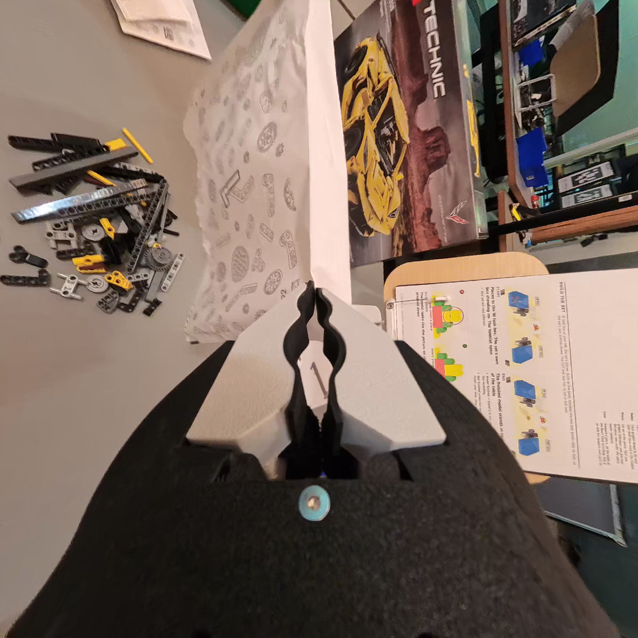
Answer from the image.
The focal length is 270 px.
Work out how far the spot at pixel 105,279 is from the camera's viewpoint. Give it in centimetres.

28.5 cm

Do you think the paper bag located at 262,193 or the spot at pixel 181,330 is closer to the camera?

the paper bag located at 262,193

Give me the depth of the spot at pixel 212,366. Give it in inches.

3.4 in

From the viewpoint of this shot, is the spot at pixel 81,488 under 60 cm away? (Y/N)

Y

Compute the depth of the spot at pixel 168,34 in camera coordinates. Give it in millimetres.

345 mm

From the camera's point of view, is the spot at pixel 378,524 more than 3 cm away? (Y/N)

Y

